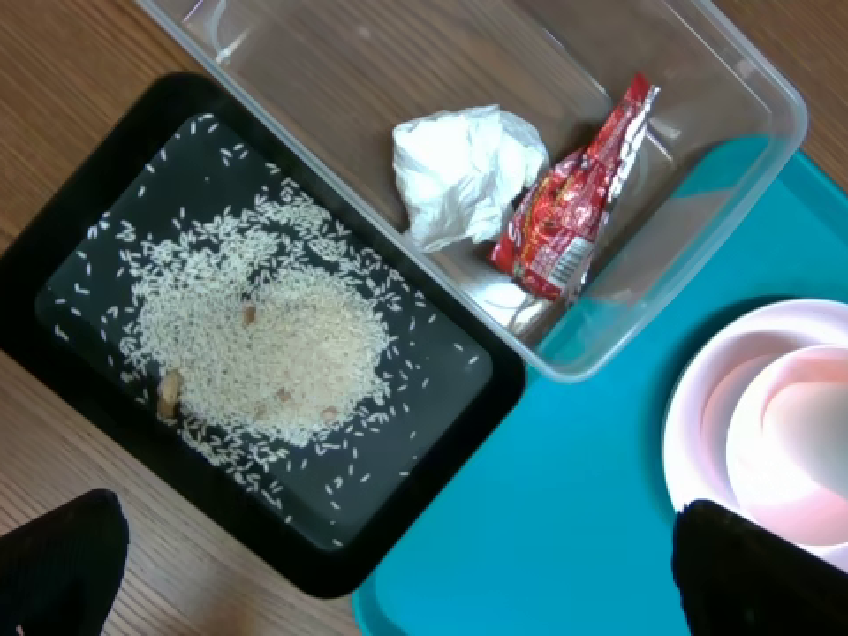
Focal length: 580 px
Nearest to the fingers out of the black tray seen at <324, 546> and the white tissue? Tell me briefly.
Pretty sure it's the white tissue.
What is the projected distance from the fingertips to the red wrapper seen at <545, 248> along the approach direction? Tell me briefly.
Around 24.2 centimetres forward.
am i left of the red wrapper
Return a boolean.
True
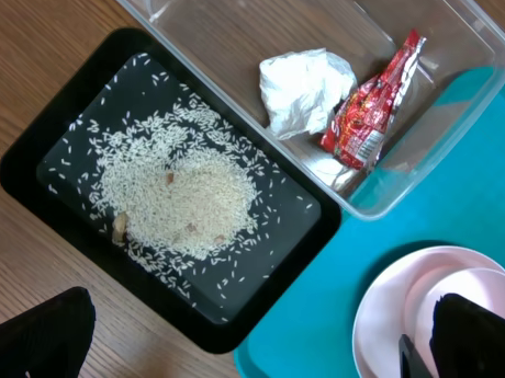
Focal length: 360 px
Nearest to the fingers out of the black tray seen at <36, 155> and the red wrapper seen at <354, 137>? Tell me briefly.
Pretty sure it's the red wrapper.
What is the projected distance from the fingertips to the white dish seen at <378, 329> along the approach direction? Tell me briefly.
Around 19.7 centimetres forward.
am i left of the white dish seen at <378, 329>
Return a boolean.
True
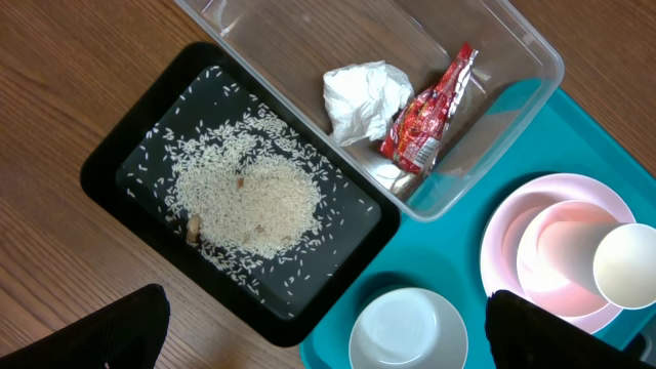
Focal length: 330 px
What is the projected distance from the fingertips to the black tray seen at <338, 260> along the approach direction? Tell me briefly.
Around 22.3 centimetres forward.
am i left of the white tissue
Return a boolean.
True
